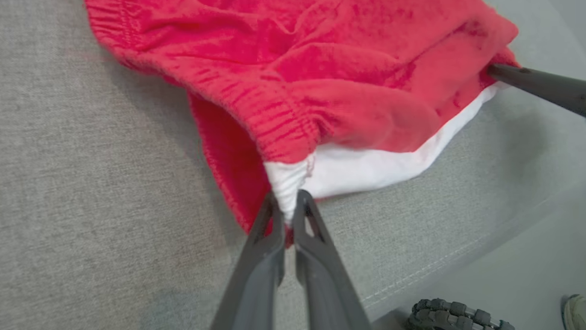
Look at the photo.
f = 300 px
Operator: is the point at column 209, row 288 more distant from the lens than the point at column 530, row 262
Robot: no
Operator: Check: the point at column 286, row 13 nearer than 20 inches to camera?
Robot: yes
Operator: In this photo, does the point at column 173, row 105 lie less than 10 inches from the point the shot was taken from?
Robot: yes
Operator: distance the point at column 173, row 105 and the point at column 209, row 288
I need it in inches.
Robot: 3.6
